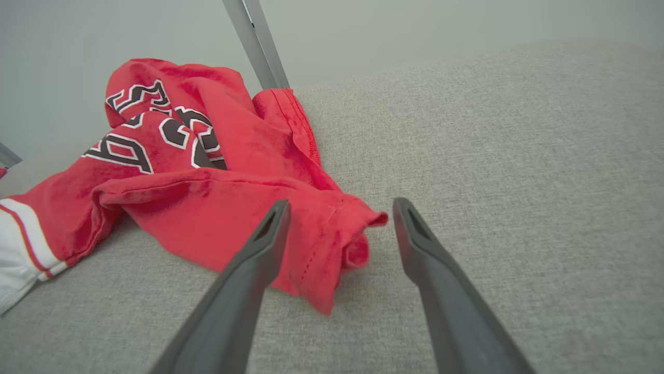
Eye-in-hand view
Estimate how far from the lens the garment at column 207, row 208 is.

Roughly 15.9 cm.

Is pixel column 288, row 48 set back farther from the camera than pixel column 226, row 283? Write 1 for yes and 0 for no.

1

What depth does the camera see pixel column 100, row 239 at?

Somewhere near 19.7 cm.

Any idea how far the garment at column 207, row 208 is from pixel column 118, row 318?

Looks like 8.7 cm.

